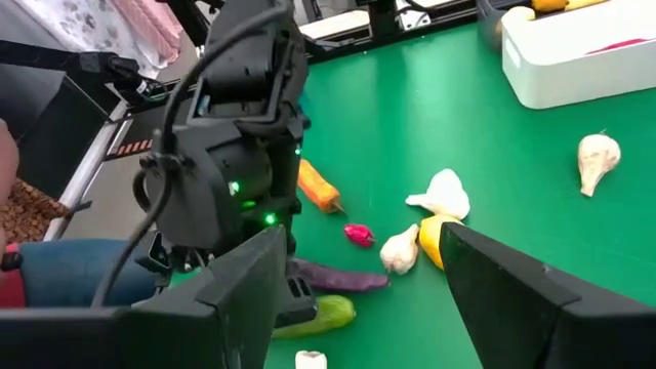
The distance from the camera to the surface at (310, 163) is 21 inches.
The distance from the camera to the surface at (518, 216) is 15 inches.
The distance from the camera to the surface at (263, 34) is 9 inches.
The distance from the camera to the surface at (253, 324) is 3 inches.
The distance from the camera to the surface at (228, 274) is 3 inches.
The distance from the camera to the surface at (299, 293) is 10 inches.
